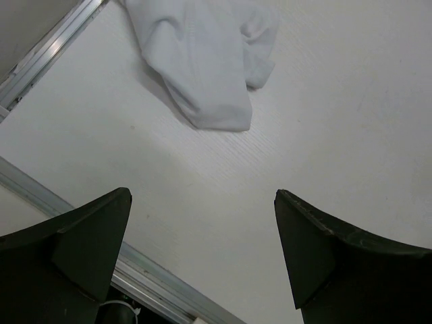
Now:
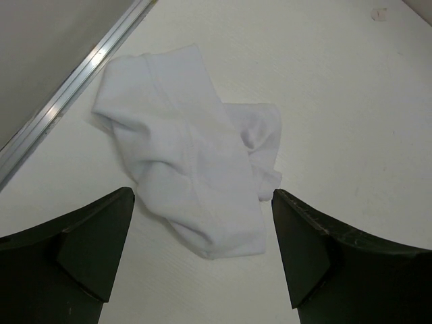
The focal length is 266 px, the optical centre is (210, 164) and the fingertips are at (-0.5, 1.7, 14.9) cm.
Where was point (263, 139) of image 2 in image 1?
[260, 32]
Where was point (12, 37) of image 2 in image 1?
out of view
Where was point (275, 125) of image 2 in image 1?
[272, 22]
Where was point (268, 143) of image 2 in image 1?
[265, 37]
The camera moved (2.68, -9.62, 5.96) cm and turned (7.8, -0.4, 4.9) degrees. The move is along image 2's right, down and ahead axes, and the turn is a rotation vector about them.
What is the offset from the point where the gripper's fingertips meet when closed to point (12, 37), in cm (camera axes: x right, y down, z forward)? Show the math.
Match in image 1: out of view, so can't triangulate
Depth by eye ≈ 25.2 cm
Right of the camera ≈ -19.1 cm
Down from the camera ≈ -12.2 cm
Offset = (right, down, depth) - fingertips = (-19.1, -12.2, 25.2) - (-0.5, 1.7, 14.9) = (-18.6, -13.9, 10.3) cm
Between the fingers? no
